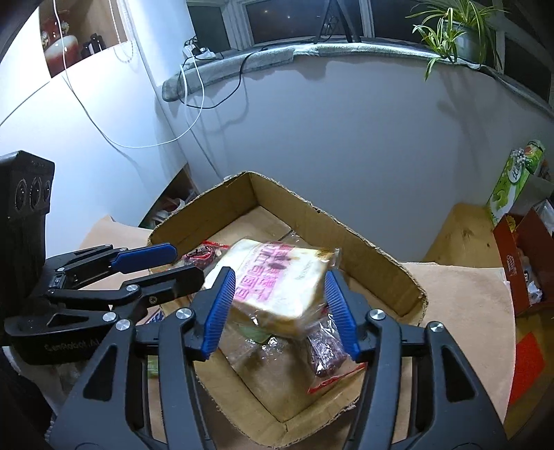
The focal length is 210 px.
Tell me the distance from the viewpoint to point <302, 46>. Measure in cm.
35.7 centimetres.
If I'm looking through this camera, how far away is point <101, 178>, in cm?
40.9 centimetres.
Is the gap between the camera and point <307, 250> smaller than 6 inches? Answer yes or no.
No.
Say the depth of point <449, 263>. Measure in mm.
505 millimetres.
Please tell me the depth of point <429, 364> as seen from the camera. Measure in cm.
4.6 centimetres.
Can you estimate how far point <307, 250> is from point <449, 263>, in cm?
61.4 centimetres.
